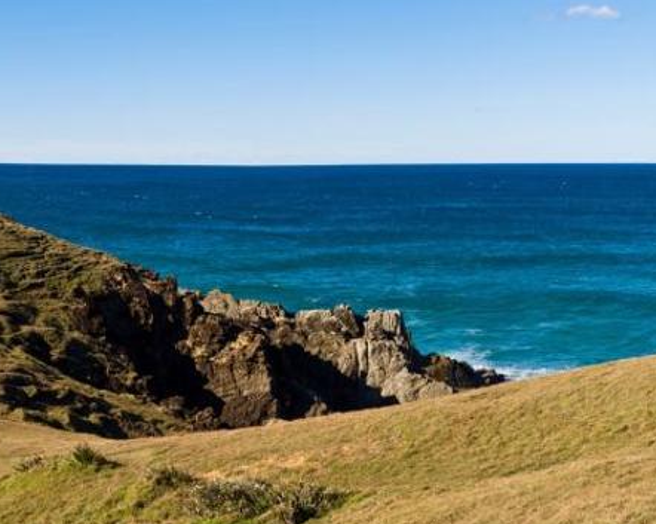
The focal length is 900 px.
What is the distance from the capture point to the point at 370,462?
24.8 meters

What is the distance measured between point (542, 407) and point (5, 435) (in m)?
18.5

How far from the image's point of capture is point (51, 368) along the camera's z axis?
1697 inches

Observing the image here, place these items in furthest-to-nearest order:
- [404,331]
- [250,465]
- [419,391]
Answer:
1. [404,331]
2. [419,391]
3. [250,465]

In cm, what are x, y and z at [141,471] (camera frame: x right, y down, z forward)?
(-507, 570, 2436)

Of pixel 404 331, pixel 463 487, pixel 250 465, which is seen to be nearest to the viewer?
pixel 463 487

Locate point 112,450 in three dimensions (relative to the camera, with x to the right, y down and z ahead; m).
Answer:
(-6.90, 6.02, 28.53)

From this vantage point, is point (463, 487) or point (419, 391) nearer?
point (463, 487)

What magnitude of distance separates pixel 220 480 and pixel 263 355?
24.6 metres

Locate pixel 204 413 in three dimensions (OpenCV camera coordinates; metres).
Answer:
(-5.77, 7.04, 41.66)

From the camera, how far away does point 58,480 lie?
79.6 feet

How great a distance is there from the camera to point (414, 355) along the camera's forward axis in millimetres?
54348

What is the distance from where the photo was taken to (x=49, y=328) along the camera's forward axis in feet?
157

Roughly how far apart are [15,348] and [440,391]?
2184 cm

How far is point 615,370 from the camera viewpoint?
29.3 meters

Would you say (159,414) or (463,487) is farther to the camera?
(159,414)

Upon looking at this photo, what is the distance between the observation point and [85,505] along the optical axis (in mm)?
22906

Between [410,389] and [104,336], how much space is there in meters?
17.1

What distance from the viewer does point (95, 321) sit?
49.9m

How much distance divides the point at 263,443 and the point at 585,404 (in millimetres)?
9673

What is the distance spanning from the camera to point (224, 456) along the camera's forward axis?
26292 mm

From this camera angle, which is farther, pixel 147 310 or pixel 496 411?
pixel 147 310

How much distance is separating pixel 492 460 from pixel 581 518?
715cm
